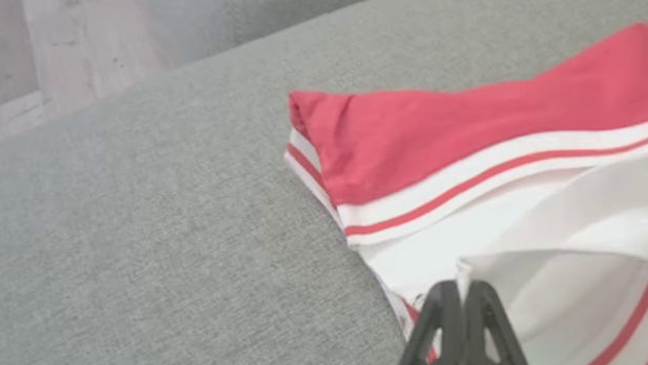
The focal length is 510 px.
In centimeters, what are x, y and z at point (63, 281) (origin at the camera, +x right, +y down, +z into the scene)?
(-10.0, 4.0, 22.6)

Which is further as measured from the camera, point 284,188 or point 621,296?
point 284,188

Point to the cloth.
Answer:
(462, 288)

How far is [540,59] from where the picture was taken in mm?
254

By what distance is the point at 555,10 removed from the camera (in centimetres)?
28.7

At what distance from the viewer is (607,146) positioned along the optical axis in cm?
16.9

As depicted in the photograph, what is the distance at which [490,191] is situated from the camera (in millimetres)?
175

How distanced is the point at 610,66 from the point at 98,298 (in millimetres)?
221

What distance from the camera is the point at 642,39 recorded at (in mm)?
200

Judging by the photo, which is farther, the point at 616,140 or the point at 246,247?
the point at 246,247

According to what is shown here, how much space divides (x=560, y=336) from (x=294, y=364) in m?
0.089

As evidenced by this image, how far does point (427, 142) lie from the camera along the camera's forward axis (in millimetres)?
197

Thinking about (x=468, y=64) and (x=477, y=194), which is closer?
(x=477, y=194)

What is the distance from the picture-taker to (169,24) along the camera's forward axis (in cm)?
62.0

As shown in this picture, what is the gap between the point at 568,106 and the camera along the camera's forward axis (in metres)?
0.189

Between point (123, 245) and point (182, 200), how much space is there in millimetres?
29

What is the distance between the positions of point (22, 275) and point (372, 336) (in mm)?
149

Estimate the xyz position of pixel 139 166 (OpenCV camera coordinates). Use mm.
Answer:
(-83, -6, 270)
